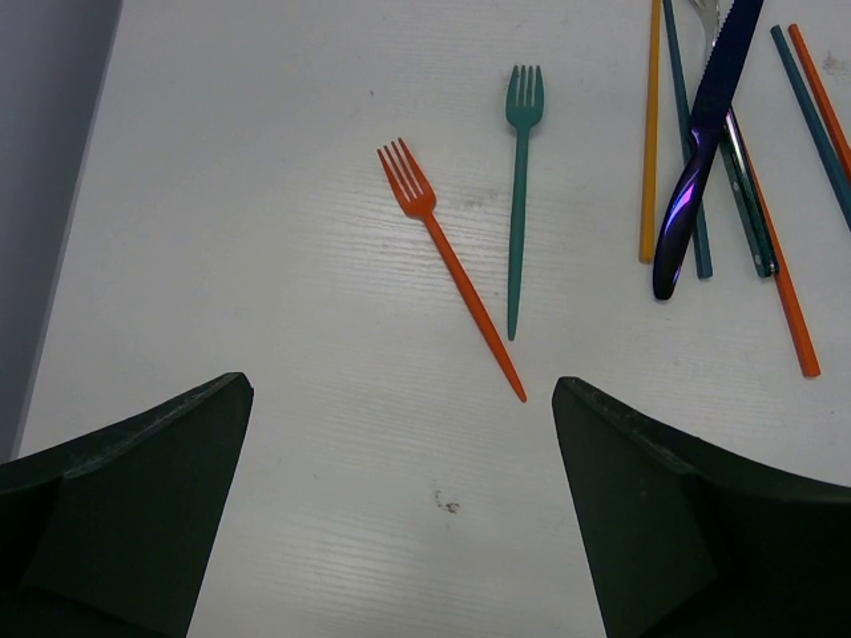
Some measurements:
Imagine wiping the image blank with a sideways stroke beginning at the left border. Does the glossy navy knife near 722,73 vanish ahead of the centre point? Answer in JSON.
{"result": "no"}
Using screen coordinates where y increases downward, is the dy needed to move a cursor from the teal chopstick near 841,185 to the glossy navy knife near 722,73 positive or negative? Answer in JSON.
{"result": "negative"}
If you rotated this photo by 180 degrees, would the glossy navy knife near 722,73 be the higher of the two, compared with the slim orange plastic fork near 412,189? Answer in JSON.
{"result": "no"}
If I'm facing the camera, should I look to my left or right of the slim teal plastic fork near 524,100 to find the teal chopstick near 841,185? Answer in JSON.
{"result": "left"}
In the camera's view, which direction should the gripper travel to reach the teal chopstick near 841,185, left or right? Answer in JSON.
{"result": "right"}
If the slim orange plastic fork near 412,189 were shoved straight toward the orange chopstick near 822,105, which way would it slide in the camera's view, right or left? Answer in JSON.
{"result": "right"}
